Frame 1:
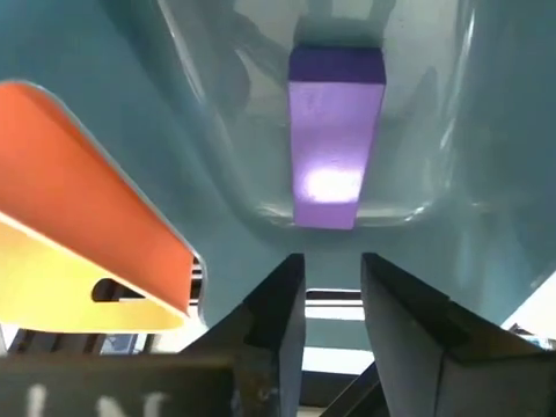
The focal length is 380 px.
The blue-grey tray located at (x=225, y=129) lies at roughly 12.9 centimeters from the camera.
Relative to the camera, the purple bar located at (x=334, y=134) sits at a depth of 10.6 centimeters.
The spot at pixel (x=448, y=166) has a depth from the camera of 12.7 centimeters.
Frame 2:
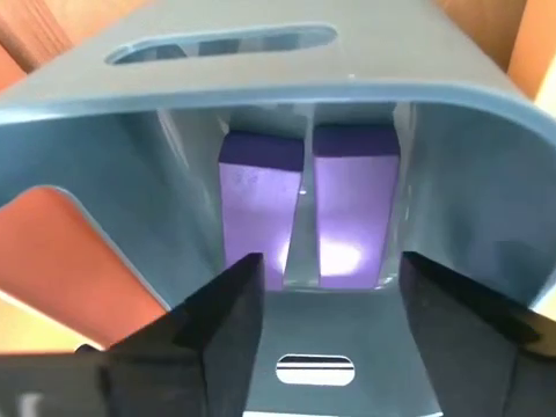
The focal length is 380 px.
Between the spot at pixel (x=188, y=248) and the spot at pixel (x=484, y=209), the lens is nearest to the spot at pixel (x=484, y=209).
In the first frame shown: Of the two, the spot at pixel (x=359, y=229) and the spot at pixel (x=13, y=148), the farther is the spot at pixel (x=359, y=229).
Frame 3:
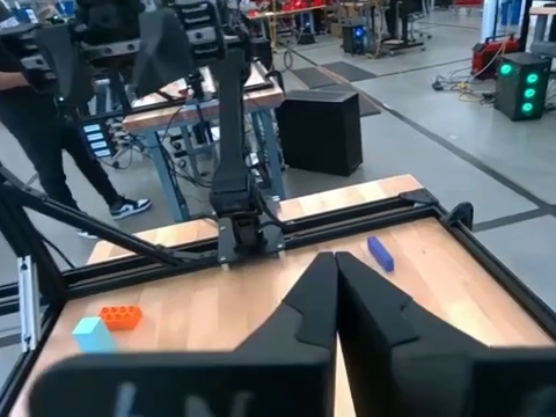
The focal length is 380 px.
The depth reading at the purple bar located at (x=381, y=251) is 63.5 centimeters.
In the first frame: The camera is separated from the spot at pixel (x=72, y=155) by 9.3 centimeters.
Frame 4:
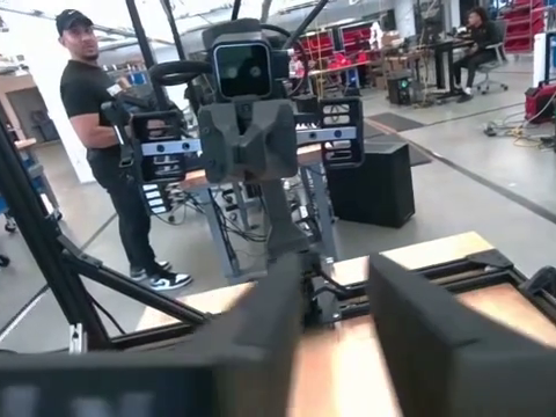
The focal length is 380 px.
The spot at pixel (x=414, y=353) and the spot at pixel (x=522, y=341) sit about 2.1 centimeters from each other.
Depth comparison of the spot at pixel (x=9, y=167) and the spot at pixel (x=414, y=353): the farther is the spot at pixel (x=9, y=167).
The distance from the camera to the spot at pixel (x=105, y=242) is 345.9 centimeters.
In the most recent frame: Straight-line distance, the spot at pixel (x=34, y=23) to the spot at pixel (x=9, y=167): 496.5 centimeters.
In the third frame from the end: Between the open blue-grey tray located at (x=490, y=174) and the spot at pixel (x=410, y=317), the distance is 4.6 centimeters.
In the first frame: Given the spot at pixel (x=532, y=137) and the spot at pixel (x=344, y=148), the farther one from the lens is the spot at pixel (x=344, y=148).
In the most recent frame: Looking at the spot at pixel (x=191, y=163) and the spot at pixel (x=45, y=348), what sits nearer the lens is the spot at pixel (x=191, y=163).
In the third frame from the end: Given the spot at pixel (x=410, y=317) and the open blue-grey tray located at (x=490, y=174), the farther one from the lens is the spot at pixel (x=410, y=317).
